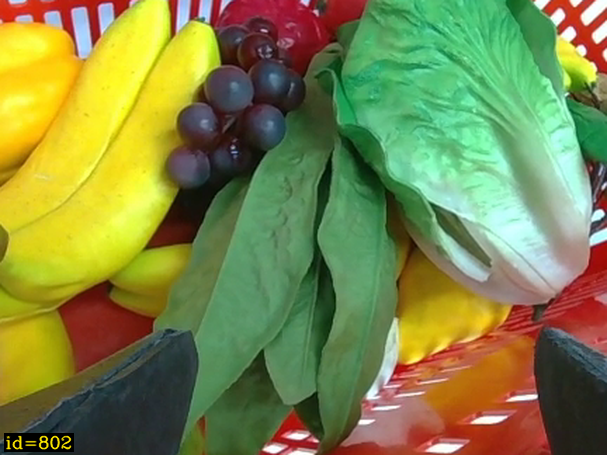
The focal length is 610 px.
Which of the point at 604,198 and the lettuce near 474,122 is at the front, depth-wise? The lettuce near 474,122, it seems.
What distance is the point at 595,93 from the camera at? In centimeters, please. Its depth is about 35.9 centimeters.
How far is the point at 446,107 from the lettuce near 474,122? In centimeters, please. Roughly 1.4 centimeters.
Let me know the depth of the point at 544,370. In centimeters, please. Around 13.3 centimeters.
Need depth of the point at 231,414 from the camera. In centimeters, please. Depth: 25.6 centimeters.
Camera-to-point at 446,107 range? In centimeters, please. Estimated at 25.6 centimeters.
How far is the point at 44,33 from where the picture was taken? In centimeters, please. It's 31.5 centimeters away.
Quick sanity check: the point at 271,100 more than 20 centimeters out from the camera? yep
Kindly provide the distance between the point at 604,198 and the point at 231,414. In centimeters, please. Looks like 26.4 centimeters.
